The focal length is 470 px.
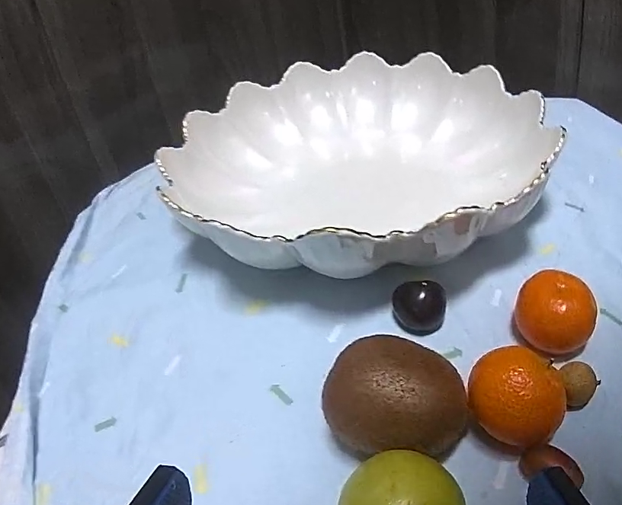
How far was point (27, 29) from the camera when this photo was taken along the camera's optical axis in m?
0.40

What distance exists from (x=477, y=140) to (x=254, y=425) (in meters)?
0.28

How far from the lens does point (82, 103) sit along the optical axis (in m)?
0.48

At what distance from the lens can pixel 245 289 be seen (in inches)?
11.69

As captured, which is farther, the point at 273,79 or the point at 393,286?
the point at 273,79

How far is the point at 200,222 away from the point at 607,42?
482mm

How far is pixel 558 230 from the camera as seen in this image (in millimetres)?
295

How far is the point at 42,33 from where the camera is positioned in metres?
0.41

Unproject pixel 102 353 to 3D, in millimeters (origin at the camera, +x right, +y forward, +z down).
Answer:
(-134, 274, 58)

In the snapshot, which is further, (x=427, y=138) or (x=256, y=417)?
(x=427, y=138)

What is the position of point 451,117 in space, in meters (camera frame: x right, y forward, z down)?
(0.119, 0.389, -0.122)

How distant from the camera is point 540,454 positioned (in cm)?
16.7

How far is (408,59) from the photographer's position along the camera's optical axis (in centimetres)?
65.6

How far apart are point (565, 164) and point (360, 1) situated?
45.6cm

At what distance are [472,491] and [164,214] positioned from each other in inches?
12.59

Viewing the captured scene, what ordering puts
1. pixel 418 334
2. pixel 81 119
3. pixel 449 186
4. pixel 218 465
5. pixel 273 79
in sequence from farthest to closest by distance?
pixel 273 79, pixel 81 119, pixel 449 186, pixel 418 334, pixel 218 465

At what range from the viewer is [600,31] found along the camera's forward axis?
0.42 m

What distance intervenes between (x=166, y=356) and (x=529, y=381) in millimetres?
198

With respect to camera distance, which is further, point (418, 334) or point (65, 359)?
point (65, 359)

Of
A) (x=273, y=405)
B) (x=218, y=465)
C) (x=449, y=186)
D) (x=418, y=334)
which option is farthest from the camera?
(x=449, y=186)

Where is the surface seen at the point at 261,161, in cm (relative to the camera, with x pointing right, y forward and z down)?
(-4.3, 39.8, -7.9)

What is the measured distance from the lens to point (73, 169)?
50.5 cm

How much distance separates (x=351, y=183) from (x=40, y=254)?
389 millimetres
